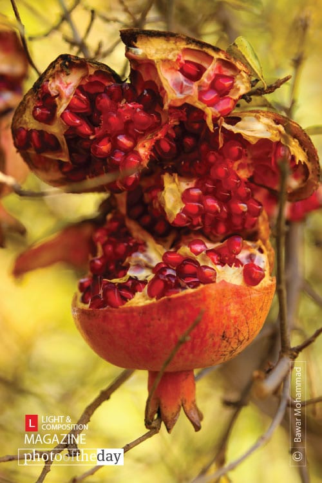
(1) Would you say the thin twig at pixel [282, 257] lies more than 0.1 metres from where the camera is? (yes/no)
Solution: Yes.
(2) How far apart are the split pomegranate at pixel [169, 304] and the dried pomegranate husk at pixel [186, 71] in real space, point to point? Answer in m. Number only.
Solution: 0.095
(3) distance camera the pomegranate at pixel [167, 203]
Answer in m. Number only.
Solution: 0.362
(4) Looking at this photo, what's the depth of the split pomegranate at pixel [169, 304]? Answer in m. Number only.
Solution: 0.336
